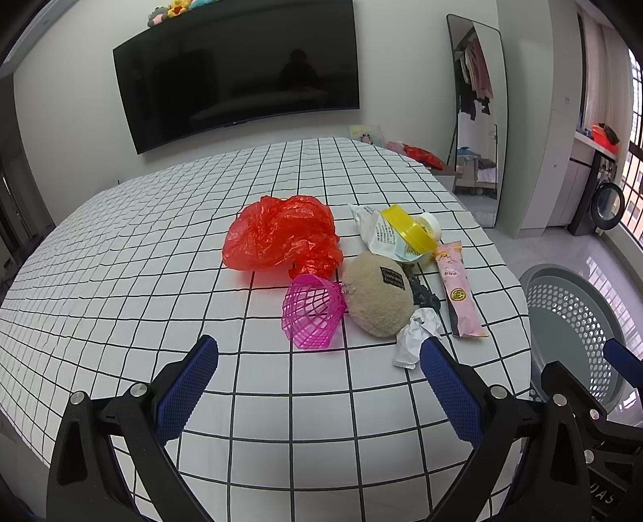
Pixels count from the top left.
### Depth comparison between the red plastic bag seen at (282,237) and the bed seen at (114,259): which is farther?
the bed

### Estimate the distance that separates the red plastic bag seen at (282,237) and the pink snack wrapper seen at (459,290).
17.4 cm

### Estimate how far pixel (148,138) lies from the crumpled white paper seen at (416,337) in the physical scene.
171.3 cm

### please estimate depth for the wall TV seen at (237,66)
98.3 cm

